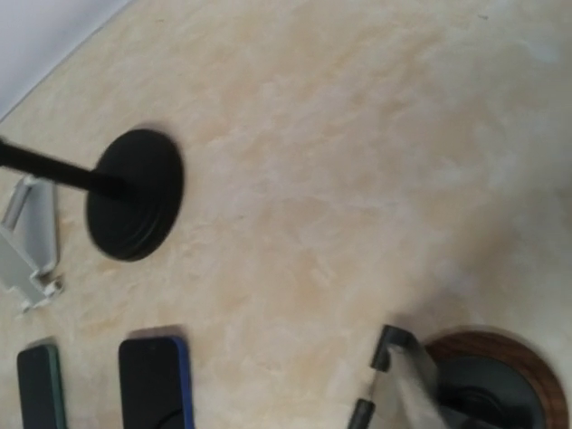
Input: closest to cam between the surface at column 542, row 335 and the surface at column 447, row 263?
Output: The surface at column 542, row 335.
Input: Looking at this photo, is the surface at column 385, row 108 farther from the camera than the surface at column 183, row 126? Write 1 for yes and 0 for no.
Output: 0
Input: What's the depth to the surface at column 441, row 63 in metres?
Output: About 0.264 m.
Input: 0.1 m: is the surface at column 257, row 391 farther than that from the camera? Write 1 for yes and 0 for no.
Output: 1
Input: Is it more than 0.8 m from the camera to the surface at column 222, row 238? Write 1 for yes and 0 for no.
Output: 0
